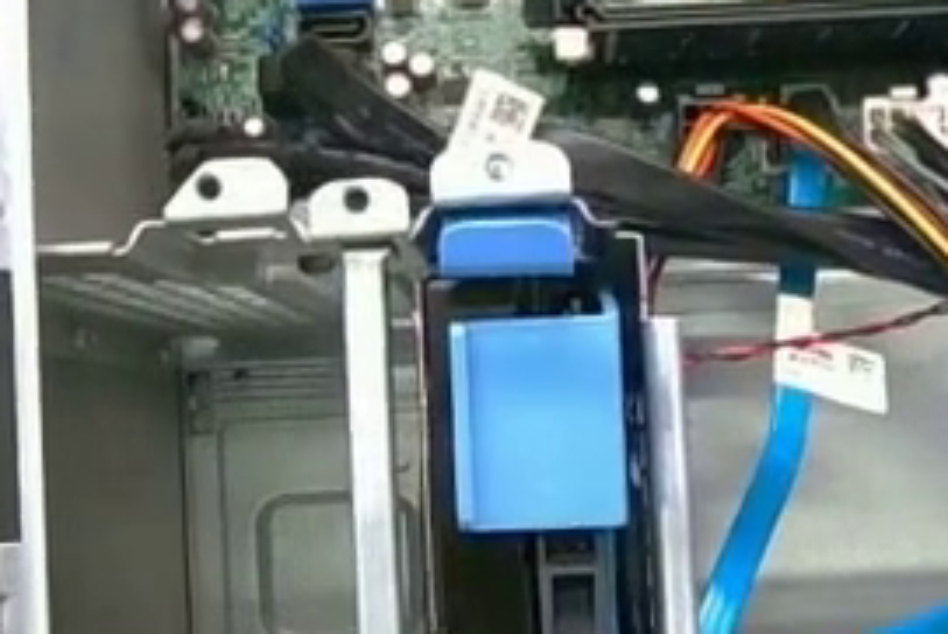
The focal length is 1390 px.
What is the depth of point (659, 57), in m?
0.302
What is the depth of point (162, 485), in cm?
30.2
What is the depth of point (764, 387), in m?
0.327
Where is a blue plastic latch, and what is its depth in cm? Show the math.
Position in the image: (540, 460)
Opposite edges: (533, 320), (543, 530)
Apparent size = √((543 - 533)² + (530 - 320)²) = 210 px
Real size ≈ 2.6 cm
Depth = focal length × real size / apparent size = 1390 × 2.6 / 210 = 17.2 cm
